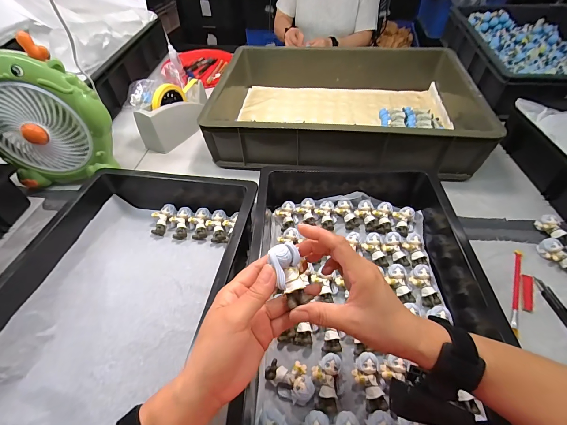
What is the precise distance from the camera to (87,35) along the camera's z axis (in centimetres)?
83.7

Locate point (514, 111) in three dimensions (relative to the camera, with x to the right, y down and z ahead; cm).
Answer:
(49.0, -21.5, 60.2)

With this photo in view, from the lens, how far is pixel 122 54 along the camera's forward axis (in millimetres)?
784

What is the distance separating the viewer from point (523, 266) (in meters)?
0.473

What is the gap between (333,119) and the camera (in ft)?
2.508

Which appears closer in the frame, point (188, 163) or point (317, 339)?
point (317, 339)

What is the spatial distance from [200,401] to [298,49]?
33.41 inches

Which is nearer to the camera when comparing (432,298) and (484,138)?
(432,298)

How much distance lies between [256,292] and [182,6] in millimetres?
2253

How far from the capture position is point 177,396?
210 mm

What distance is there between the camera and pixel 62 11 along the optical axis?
2.798 feet

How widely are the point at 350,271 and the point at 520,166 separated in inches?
22.89

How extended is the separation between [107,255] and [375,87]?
2.586 ft

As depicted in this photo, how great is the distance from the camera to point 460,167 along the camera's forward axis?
584 mm

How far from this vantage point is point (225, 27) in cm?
201.9

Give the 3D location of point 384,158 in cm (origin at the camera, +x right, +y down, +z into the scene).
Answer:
(20.7, -11.3, 58.6)

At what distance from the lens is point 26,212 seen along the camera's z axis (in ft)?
1.898

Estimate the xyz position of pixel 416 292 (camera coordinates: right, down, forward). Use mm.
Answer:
(207, 125, 441)

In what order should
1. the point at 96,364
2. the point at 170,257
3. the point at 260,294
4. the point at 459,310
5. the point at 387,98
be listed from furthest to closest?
the point at 387,98 > the point at 170,257 > the point at 459,310 > the point at 96,364 > the point at 260,294

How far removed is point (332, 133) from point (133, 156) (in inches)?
19.28

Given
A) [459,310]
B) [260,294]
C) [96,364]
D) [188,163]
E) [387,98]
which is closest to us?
[260,294]

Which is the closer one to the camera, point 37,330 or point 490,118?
point 37,330

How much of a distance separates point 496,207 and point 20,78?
88.4 centimetres
